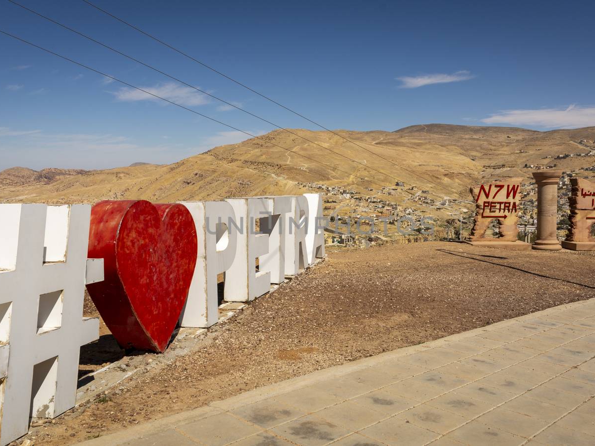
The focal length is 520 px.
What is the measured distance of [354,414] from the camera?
5.05 metres

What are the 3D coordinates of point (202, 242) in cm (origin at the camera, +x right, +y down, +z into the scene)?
(-165, 33, 908)

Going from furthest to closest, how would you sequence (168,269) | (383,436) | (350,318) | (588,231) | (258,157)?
(258,157) → (588,231) → (350,318) → (168,269) → (383,436)

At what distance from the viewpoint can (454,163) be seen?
248 feet

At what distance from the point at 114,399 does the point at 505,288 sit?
31.3 ft

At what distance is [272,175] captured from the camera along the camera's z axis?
4879 centimetres

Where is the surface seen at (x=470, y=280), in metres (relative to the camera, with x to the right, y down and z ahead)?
(4.47, 1.48, 13.20)

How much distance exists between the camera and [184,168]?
61.8 meters

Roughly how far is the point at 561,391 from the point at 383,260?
35.3 feet

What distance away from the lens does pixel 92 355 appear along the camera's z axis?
7.93 m

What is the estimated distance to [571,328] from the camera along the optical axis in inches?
339

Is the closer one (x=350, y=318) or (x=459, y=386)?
(x=459, y=386)

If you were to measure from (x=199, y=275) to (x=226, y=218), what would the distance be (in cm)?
155

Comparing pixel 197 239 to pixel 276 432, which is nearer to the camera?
pixel 276 432

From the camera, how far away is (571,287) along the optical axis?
12.6 m

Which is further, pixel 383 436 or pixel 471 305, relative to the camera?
pixel 471 305

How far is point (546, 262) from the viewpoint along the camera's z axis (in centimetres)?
1599

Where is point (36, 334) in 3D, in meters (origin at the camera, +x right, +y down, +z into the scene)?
(-2.58, 1.10, 5.23)

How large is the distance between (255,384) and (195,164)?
5739 centimetres

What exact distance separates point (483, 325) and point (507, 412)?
4219mm

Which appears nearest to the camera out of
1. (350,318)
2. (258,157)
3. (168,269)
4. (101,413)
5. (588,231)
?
(101,413)

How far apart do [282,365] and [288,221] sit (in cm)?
683

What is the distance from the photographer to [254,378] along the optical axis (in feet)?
21.9
